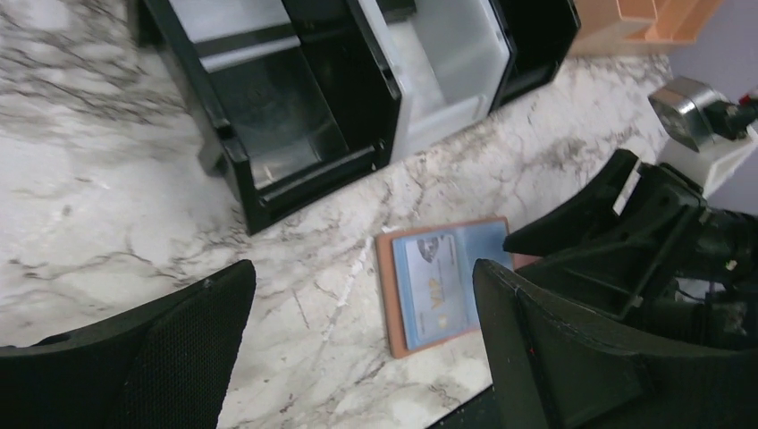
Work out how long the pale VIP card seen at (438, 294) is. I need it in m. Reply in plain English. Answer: A ruler laid along the pale VIP card seen at (438, 294) would read about 0.087 metres.
